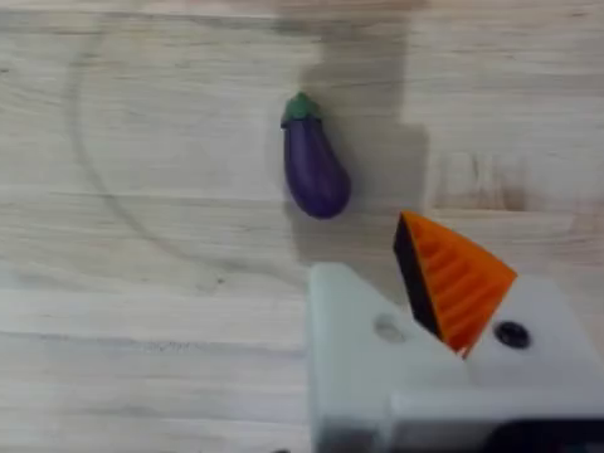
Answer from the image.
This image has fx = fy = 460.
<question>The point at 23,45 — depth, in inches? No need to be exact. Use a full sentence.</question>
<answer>The distance from the camera to the point at 23,45 is 14 in.</answer>
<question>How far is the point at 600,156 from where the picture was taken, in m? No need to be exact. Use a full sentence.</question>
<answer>The point at 600,156 sits 0.37 m from the camera.</answer>
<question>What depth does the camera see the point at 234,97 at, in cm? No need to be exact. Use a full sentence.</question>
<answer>The point at 234,97 sits 36 cm from the camera.</answer>
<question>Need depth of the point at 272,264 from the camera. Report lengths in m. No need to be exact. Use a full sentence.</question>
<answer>The point at 272,264 has a depth from the camera of 0.39 m.</answer>
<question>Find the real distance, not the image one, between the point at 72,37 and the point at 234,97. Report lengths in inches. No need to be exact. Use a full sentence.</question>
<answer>The point at 72,37 and the point at 234,97 sit about 5 in from each other.</answer>
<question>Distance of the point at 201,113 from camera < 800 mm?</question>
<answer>yep</answer>
